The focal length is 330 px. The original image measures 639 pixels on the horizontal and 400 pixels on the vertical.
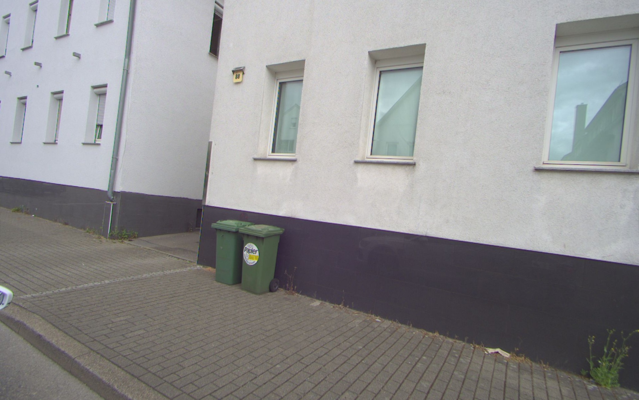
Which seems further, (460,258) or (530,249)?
(460,258)

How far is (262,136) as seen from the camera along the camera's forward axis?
5.52m

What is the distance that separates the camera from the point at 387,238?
13.8 feet

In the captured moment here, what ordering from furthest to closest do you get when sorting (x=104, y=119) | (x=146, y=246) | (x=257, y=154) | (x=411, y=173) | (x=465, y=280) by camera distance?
(x=104, y=119) > (x=146, y=246) > (x=257, y=154) > (x=411, y=173) > (x=465, y=280)

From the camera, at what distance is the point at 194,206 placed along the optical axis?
929 centimetres

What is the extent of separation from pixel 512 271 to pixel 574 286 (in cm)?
54

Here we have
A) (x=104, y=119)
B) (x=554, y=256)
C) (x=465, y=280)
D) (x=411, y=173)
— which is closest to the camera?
(x=554, y=256)

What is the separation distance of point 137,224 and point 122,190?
0.85m

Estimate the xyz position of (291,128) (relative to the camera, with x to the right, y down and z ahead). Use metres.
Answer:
(-0.49, -1.29, 5.46)

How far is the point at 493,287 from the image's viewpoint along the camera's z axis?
11.8 feet

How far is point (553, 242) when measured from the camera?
3388 mm

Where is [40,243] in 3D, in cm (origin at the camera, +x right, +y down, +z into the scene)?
(-556, 65, 652)

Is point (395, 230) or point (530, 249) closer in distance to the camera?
point (530, 249)

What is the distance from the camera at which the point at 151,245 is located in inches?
291

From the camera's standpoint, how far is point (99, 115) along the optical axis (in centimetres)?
848

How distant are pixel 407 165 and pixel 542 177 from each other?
1439 mm

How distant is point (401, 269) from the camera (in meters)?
4.14

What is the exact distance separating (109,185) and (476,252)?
24.9ft

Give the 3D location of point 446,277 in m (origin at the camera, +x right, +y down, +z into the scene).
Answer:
(1.47, 0.77, 3.84)

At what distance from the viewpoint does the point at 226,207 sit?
5712 mm

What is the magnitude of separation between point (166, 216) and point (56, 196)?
10.6 ft

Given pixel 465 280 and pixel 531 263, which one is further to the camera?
pixel 465 280

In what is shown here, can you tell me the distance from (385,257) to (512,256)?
141 cm
